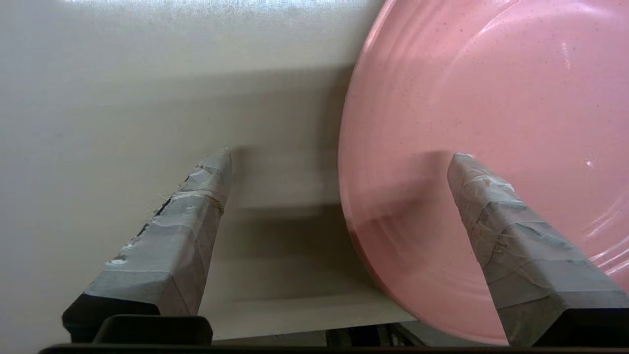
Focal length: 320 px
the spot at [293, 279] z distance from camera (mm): 172
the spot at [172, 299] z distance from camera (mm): 77
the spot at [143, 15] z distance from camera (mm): 121
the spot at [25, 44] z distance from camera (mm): 121
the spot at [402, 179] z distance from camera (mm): 152
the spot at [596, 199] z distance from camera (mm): 166
